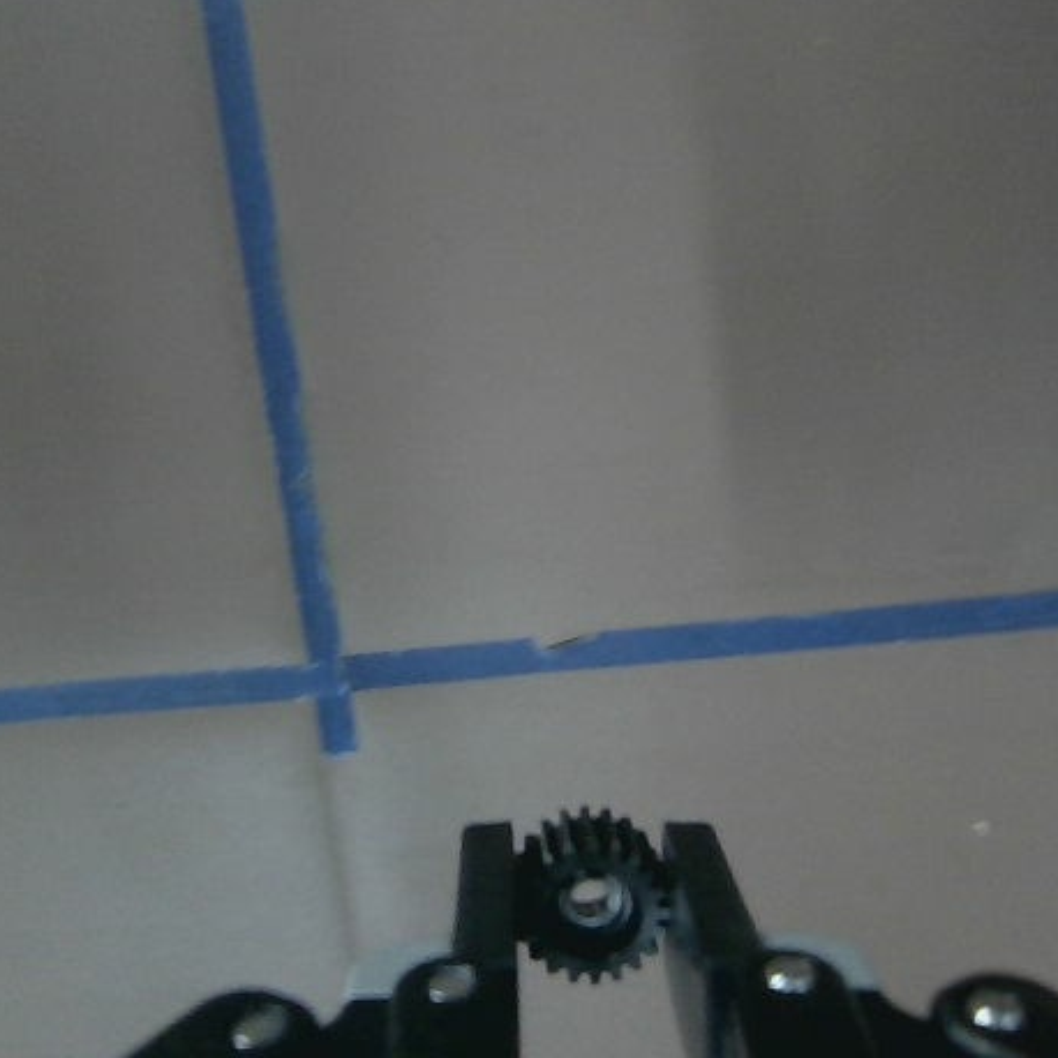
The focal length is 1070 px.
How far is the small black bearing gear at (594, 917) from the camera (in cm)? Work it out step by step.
Physical size ≈ 2.2 cm
Opposite edges: (594, 814), (594, 982)
Apparent size = 982 - 814 = 168 px
Depth = focal length × physical size / apparent size = 1070 × 2.2 / 168 = 14.0 cm
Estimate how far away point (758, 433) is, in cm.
26.4
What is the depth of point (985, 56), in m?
0.244
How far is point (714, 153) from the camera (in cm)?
25.1
